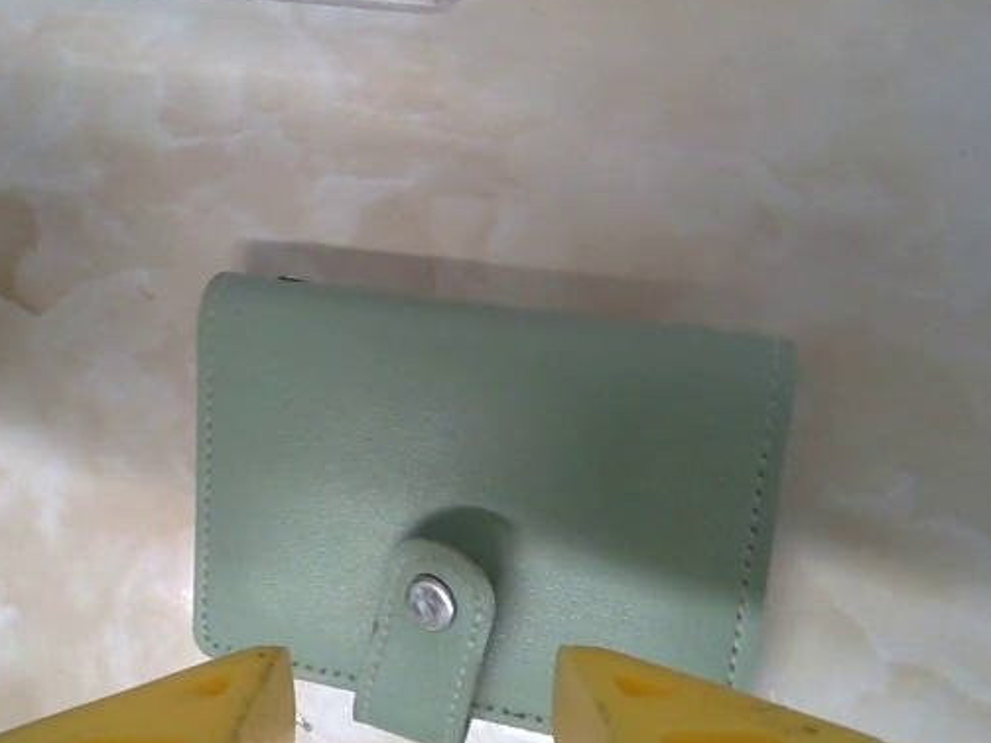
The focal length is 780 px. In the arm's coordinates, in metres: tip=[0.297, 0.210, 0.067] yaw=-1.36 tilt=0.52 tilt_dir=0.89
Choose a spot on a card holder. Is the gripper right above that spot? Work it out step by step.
Card holder: pixel (479, 460)
Going straight down, the gripper lands at: (502, 589)
Gap right in the image: about -0.005 m
Gap up in the image: about 0.021 m
Image right, in the arm's axes = (cos(yaw), sin(yaw)) = (cos(-1.36), sin(-1.36)) = (0.209, -0.978)
Image up, in the arm's axes = (-sin(yaw), cos(yaw)) = (0.978, 0.209)
Move = gap right * image right + gap up * image up = -0.005 * (0.209, -0.978) + 0.021 * (0.978, 0.209) = (0.019, 0.009) m
Target = tip + move = (0.297, 0.210) + (0.019, 0.009) = (0.316, 0.219) m
Distance to move = sqrt(0.019^2 + 0.009^2) = 0.021 m
Lined up (within 0.02 m)? 0.021 >= 0.02, so no
